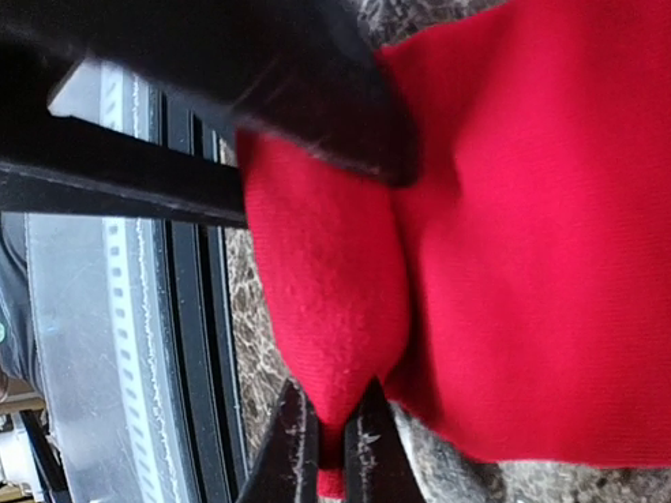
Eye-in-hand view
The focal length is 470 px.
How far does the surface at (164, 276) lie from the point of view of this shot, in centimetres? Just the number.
18.5
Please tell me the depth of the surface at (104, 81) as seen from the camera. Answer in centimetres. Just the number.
23.0
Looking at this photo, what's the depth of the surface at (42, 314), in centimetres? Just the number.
43.6
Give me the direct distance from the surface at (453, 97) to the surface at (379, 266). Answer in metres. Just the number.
0.032
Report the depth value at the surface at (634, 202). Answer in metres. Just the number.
0.056
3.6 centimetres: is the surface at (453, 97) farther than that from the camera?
yes
